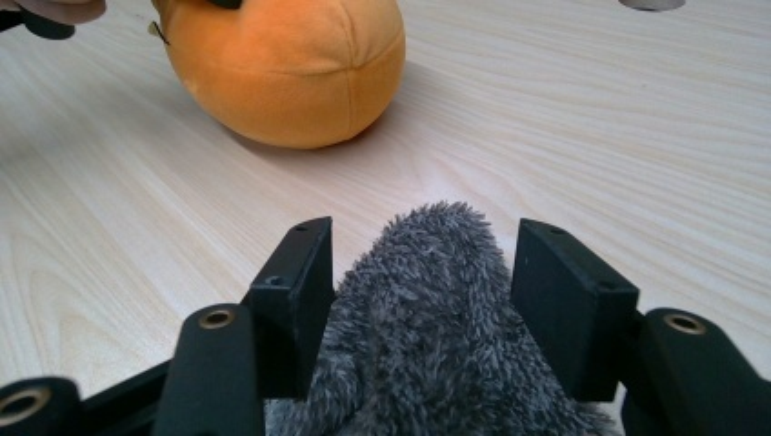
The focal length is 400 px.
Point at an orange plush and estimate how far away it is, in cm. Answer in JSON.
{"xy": [288, 66], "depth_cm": 18.4}
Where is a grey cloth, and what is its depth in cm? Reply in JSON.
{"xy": [440, 336], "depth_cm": 11.9}
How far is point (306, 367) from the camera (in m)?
0.076
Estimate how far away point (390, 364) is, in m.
0.113
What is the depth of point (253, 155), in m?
0.249
